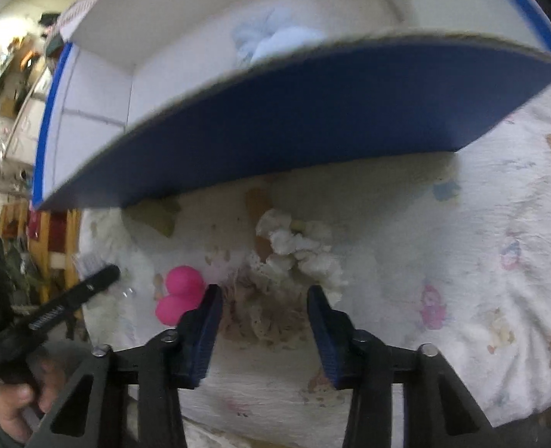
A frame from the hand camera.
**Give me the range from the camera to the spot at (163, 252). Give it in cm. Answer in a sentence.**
From the lens, the spot at (163, 252) is about 20.3 centimeters away.

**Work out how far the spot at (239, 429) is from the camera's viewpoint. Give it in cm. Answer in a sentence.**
The spot at (239, 429) is at a depth of 14.2 centimeters.

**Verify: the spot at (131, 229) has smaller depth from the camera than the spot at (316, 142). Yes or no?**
No

